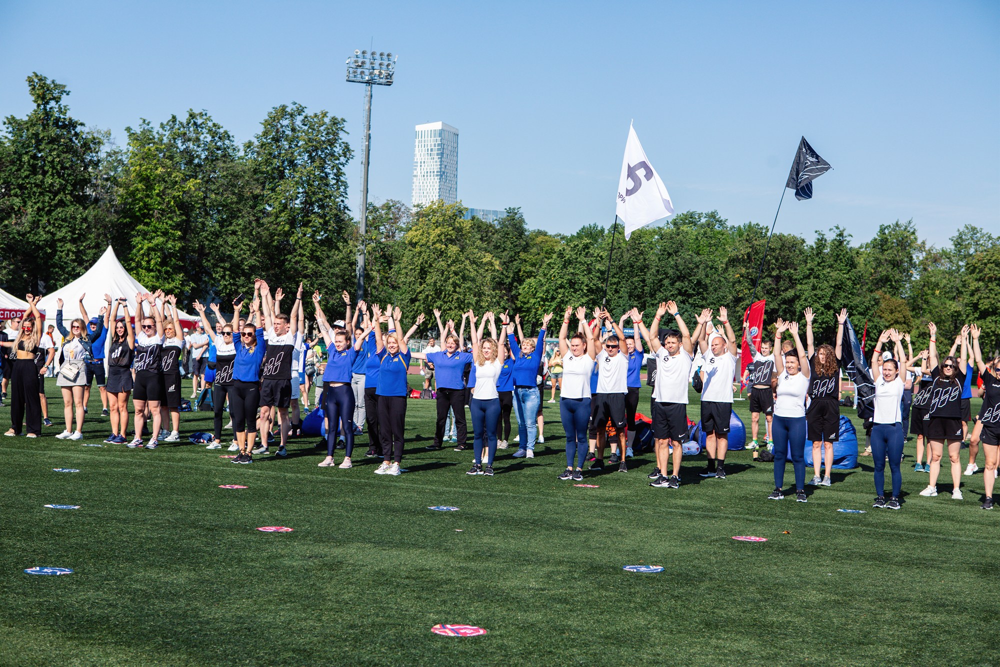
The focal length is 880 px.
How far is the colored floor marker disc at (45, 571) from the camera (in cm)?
581.8
